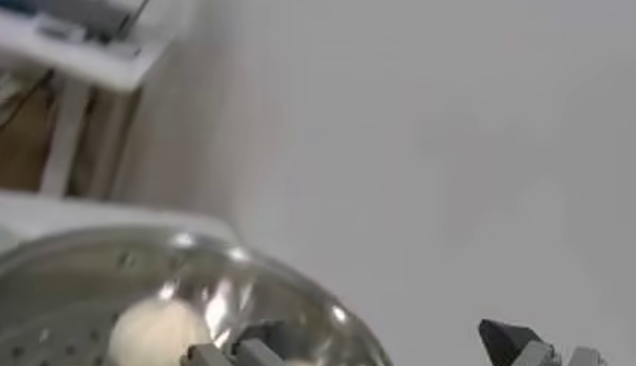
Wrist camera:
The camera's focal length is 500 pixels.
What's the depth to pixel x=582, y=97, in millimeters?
443

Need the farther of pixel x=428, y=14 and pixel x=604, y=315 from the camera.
pixel x=428, y=14

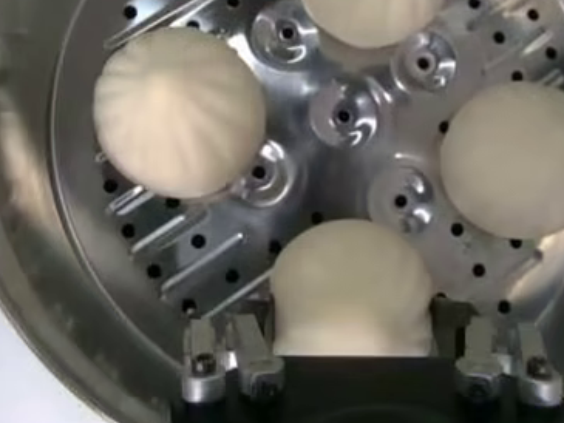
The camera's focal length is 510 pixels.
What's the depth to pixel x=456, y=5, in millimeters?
252

